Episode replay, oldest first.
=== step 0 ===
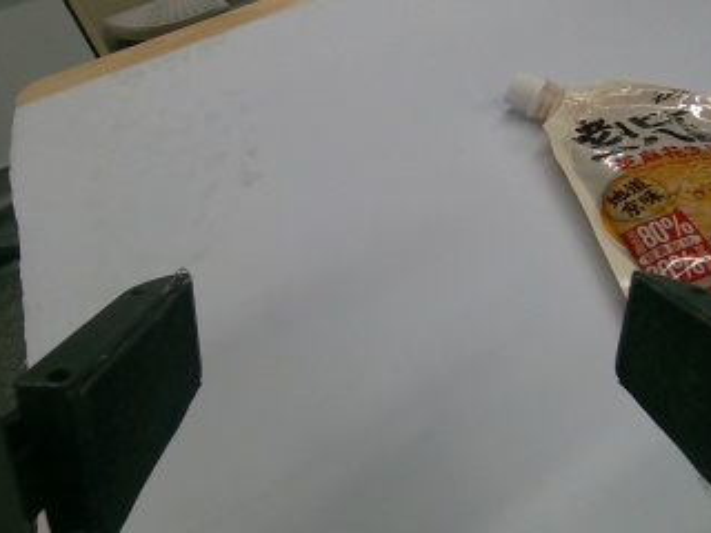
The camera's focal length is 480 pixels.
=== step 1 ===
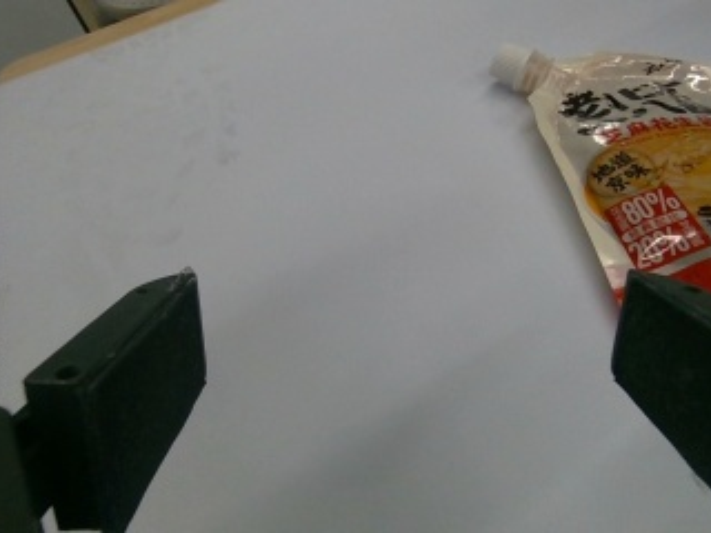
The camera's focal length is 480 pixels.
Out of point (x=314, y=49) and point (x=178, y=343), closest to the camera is point (x=178, y=343).
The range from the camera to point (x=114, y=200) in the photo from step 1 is 9.5 inches.
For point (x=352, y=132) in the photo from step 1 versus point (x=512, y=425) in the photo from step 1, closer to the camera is point (x=512, y=425) in the photo from step 1.
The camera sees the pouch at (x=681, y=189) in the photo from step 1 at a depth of 6.7 inches.
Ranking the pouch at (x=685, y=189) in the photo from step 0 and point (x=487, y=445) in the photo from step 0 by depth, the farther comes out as the pouch at (x=685, y=189) in the photo from step 0.
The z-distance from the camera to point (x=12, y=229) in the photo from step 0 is 49.2 inches.
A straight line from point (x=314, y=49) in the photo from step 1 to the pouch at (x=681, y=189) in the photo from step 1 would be 8.7 inches long.
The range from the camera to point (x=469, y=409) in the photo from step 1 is 6.0 inches.
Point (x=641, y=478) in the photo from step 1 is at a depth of 5.3 inches.
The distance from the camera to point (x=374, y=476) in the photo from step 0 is 6.1 inches.
